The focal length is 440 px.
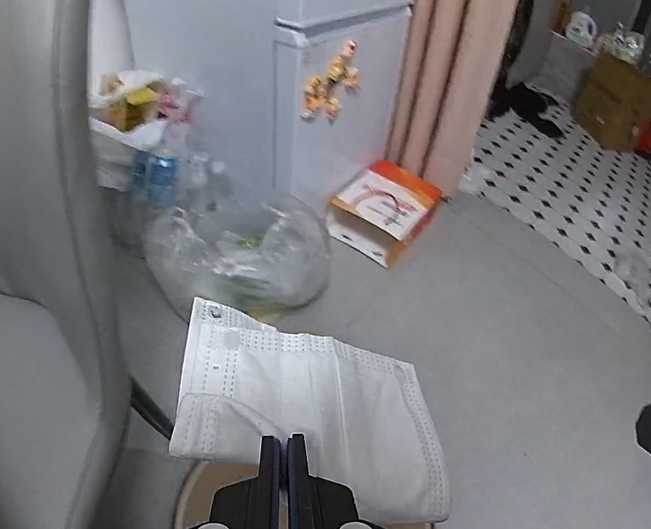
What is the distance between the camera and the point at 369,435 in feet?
0.476

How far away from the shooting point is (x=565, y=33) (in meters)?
2.058

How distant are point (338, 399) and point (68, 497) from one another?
325 millimetres

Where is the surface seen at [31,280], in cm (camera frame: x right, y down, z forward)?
(-32.5, 0.6, 41.4)

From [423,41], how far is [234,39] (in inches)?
19.59

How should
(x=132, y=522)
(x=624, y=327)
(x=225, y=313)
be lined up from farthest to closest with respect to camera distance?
(x=624, y=327), (x=132, y=522), (x=225, y=313)

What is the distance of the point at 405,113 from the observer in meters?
1.175

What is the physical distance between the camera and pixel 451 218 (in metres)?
1.304

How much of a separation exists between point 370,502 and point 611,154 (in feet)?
8.010

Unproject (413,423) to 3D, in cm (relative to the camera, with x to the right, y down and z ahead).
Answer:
(3.5, 6.0, 16.0)

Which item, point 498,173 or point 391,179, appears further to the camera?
point 498,173

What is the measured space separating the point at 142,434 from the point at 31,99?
721mm

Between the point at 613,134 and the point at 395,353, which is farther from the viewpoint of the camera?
the point at 613,134

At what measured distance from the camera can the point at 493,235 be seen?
1285mm

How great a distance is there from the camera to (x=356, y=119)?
103.2 cm

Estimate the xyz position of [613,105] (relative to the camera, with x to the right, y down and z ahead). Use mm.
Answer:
(1481, -873, 1806)

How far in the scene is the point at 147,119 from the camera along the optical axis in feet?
3.124

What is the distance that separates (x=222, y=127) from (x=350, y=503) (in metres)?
0.978

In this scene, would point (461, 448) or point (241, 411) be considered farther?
point (461, 448)

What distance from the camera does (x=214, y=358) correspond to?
6.22 inches

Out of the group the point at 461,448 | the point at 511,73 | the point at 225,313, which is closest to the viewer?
the point at 225,313

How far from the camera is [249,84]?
838 mm

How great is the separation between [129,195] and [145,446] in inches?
21.47
